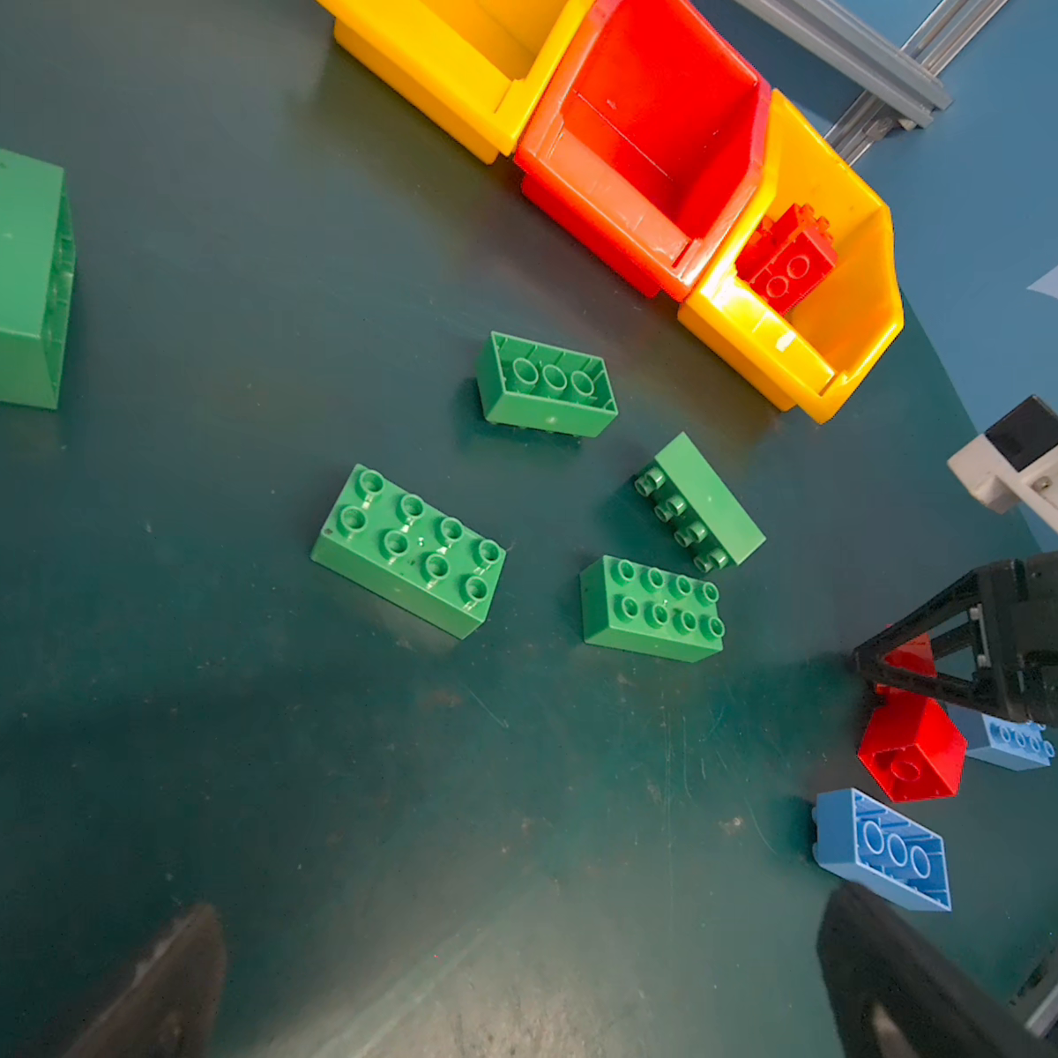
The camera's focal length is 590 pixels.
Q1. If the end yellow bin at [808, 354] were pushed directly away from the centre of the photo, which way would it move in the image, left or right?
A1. right

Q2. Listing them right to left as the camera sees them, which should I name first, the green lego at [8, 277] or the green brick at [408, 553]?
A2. the green brick

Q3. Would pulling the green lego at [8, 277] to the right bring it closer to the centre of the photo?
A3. yes

